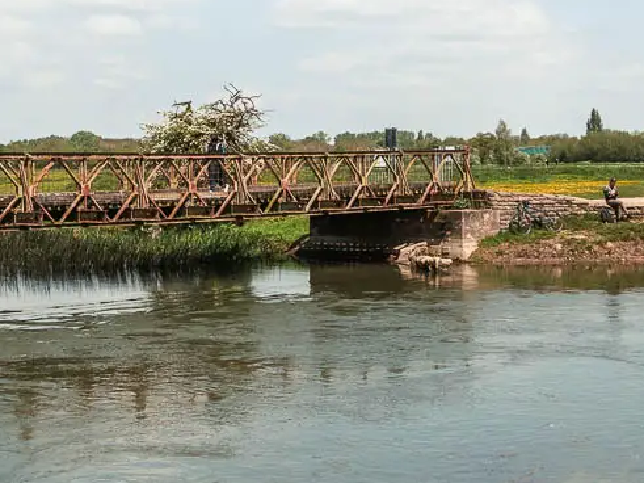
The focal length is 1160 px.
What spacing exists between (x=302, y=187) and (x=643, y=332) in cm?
1935

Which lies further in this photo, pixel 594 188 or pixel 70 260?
pixel 594 188

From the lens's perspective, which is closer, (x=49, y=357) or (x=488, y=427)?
(x=488, y=427)

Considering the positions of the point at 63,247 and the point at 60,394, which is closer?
the point at 60,394

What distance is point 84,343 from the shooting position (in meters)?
29.1

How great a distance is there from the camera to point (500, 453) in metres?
19.0

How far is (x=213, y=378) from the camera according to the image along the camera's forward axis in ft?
81.4

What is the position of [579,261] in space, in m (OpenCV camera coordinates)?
(9.82, 0.74, 45.66)

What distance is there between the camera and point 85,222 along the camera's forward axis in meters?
36.1

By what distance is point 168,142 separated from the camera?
57769 millimetres

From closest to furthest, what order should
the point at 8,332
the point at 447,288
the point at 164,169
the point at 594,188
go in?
1. the point at 8,332
2. the point at 447,288
3. the point at 164,169
4. the point at 594,188

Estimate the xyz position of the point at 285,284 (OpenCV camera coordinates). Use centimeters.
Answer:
(-134, 153, 4221)

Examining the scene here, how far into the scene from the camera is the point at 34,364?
2630cm

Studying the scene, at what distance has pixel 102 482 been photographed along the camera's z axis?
1722cm

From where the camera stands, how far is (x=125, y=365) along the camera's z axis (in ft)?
85.9

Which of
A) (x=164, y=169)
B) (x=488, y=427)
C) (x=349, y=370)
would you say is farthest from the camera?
(x=164, y=169)

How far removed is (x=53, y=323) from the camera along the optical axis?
32.7 m

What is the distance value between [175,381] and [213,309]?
1113cm

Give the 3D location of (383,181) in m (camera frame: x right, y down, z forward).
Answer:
(2.63, -2.57, 50.10)

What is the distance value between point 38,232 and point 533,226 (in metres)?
20.3

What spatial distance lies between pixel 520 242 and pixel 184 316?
58.5ft

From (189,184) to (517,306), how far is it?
1195 cm

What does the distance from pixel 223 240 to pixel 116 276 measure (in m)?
5.60
